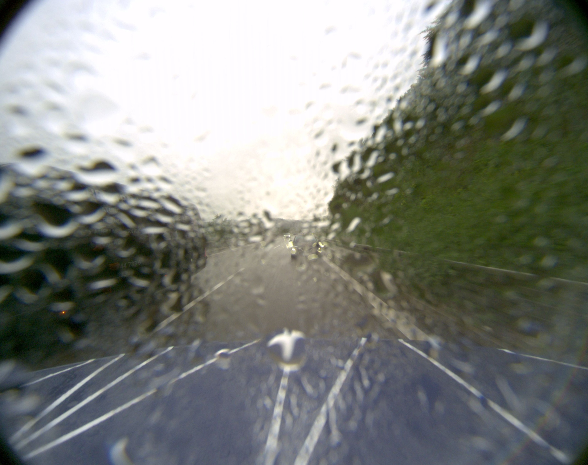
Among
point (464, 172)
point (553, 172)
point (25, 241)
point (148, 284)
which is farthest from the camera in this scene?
point (464, 172)

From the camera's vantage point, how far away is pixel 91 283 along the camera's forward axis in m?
3.11

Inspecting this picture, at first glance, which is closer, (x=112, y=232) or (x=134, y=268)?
(x=112, y=232)

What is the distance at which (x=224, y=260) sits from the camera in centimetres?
1325

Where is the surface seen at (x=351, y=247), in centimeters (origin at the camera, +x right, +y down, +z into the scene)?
(305, 70, 1124)

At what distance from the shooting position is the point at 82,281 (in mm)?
3003

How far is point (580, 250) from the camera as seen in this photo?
10.8 feet

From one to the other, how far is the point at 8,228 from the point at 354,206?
39.0 metres

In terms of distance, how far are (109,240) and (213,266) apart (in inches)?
288

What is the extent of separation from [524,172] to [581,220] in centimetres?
444

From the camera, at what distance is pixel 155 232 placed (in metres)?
4.63

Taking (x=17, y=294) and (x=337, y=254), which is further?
(x=337, y=254)

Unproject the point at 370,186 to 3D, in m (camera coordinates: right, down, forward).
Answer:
(13.27, -8.54, 36.22)

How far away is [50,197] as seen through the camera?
2.76 meters

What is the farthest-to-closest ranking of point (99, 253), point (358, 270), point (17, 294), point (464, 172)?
point (464, 172) → point (358, 270) → point (99, 253) → point (17, 294)

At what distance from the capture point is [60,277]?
104 inches

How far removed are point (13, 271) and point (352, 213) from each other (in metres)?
35.1

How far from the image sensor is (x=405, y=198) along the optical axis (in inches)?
570

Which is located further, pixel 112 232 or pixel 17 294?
pixel 112 232

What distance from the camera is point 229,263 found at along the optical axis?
461 inches

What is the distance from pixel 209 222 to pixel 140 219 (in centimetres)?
4855

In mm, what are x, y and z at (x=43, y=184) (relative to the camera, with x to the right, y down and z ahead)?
(-3292, -660, 2704)

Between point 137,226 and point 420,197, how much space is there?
14.8 metres
